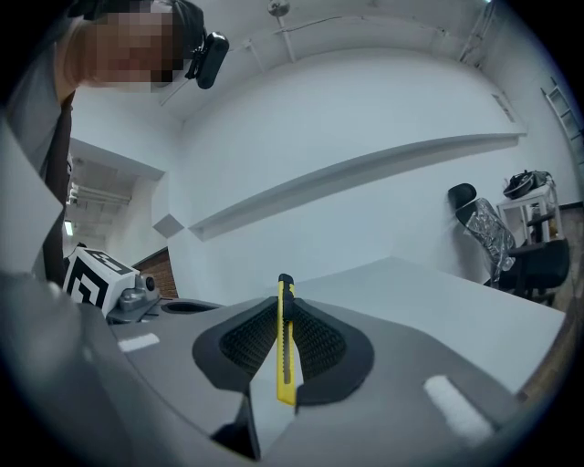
Prompt: Estimate the distance from the camera to the spot at (355, 151). [meters] Tell me briefly.
Response: Its depth is about 0.836 m.

Prompt: the spot at (352, 133) or the spot at (255, 140) nearer to camera
Tell me briefly.
Response: That would be the spot at (352, 133).

Prompt: How far is it from the spot at (266, 108) over to the spot at (271, 253) in meters? Tell me briefly.
Response: I get 1.356 m.

